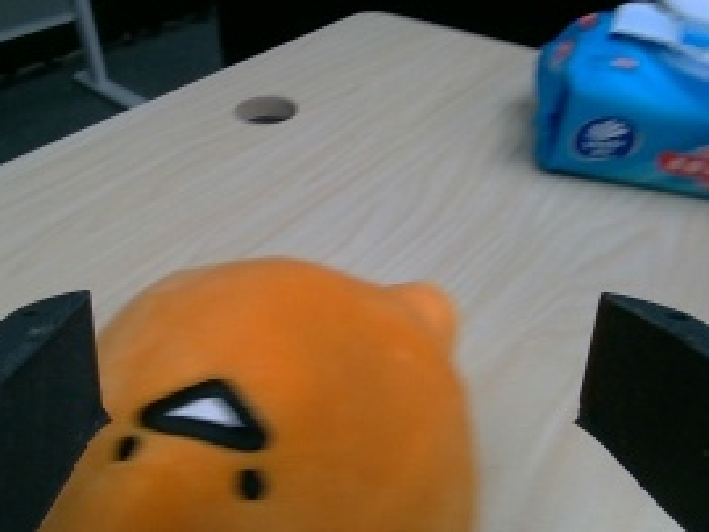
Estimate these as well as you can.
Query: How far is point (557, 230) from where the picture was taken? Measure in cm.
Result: 34.6 centimeters or so.
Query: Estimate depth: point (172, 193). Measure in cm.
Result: Looks like 35.5 centimeters.
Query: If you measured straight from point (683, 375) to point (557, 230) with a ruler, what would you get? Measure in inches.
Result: Best guess: 10.8 inches.
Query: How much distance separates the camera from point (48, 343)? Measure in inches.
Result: Looks like 2.9 inches.
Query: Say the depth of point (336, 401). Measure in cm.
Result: It's about 12.9 centimeters away.
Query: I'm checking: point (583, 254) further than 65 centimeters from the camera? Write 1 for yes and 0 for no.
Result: 0
